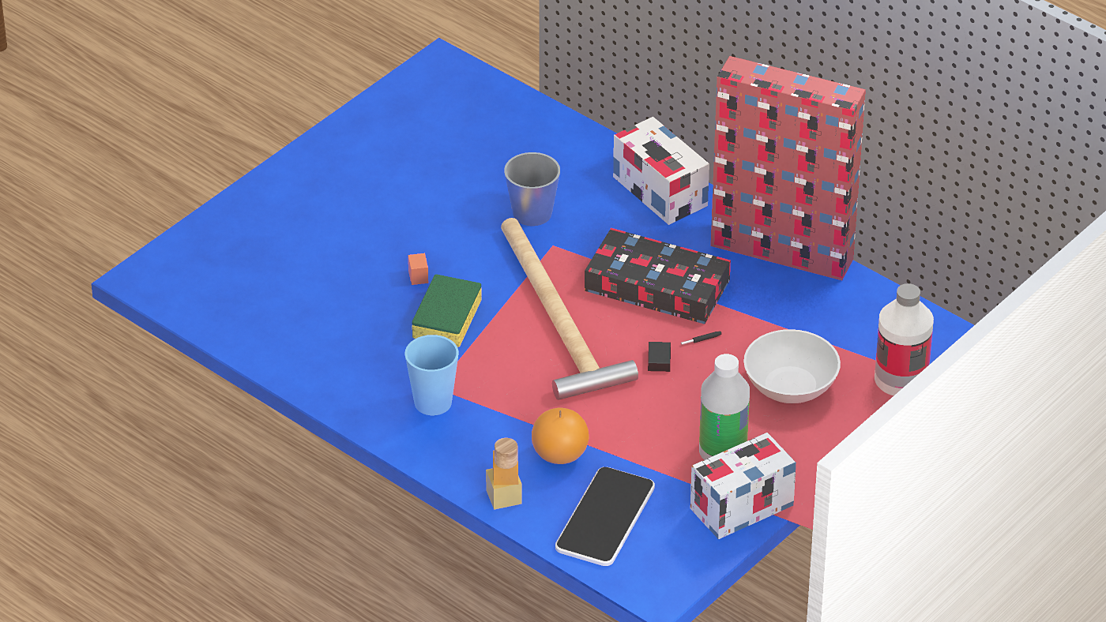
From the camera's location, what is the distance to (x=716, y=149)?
5122 mm

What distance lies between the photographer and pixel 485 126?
5.428 meters

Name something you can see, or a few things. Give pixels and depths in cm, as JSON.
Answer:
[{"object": "phone", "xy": [604, 516], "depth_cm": 484.5}, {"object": "box", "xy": [660, 170], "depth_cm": 523.7}]

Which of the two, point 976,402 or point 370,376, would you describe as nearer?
point 976,402

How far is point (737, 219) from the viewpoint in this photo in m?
5.188

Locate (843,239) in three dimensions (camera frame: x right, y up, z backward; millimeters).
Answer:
(386, 95, -5138)

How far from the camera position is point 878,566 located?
4519 millimetres

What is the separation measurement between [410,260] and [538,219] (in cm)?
20.1

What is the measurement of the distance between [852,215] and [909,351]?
0.854ft

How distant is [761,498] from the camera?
482.3 centimetres

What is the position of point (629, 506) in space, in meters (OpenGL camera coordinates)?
(0.096, -0.246, -4.858)

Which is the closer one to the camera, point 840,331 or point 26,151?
point 840,331

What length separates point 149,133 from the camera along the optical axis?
6507mm

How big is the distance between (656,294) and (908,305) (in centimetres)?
36.8

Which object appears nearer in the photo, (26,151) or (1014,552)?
(1014,552)

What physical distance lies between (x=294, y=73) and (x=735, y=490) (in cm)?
205.9

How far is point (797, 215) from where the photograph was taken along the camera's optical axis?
5142 millimetres

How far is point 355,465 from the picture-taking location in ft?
19.407
